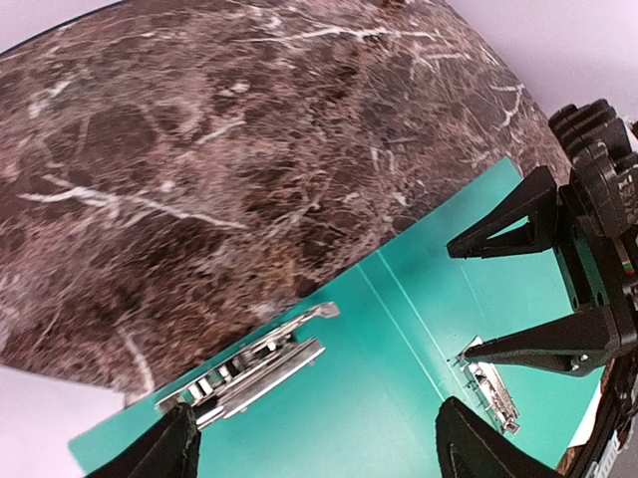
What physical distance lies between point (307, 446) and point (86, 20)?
0.415 metres

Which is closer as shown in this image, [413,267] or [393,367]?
[393,367]

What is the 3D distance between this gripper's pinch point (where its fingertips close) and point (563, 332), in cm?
11.8

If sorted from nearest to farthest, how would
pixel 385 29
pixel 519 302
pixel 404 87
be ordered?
pixel 519 302 < pixel 404 87 < pixel 385 29

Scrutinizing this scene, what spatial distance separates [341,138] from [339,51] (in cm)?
11.7

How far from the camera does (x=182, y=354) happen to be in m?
0.192

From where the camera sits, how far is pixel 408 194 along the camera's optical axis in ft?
0.930

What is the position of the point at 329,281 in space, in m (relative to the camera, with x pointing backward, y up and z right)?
(-0.237, -0.028, 0.013)

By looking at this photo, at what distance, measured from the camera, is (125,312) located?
187mm

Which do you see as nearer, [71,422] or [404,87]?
[71,422]

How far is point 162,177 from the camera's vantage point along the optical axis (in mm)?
220

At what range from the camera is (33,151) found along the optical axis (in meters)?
0.192

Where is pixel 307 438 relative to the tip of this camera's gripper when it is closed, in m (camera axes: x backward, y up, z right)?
(-0.103, -0.074, -0.004)

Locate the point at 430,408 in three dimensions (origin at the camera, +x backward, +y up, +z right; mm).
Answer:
(-227, -128, 91)

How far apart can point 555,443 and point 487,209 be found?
0.878 ft

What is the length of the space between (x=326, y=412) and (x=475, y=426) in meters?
0.153

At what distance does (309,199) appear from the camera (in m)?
0.251

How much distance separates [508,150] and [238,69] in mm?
322

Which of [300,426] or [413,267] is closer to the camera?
[300,426]

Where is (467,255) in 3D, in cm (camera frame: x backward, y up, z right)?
(-20.5, -1.0, 10.1)

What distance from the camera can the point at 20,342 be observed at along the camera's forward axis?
0.513ft

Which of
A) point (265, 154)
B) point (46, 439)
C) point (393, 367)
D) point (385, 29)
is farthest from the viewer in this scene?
point (385, 29)

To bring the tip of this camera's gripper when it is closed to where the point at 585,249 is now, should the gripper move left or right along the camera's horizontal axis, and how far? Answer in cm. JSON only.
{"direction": "right", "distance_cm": 13.7}

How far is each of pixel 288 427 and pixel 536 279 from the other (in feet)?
0.942

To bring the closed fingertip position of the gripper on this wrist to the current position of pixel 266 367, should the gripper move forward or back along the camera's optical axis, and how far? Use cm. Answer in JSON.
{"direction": "forward", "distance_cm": 9.8}

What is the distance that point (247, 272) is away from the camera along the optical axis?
0.220 metres

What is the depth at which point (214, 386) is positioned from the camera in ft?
0.616
